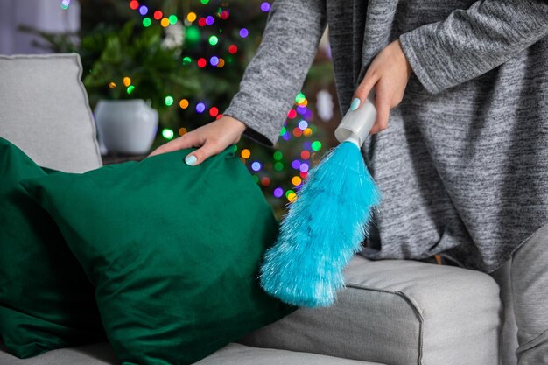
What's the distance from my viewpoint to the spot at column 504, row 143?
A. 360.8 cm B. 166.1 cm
B.
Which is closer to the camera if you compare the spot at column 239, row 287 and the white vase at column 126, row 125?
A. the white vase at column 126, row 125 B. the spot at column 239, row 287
B.
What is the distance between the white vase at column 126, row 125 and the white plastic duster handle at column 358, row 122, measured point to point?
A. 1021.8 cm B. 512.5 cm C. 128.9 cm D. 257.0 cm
C.
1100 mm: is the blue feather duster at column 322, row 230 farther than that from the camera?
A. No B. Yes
B.
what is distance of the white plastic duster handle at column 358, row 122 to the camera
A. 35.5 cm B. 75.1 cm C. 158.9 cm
C.
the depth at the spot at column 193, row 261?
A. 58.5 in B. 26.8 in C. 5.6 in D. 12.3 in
A.
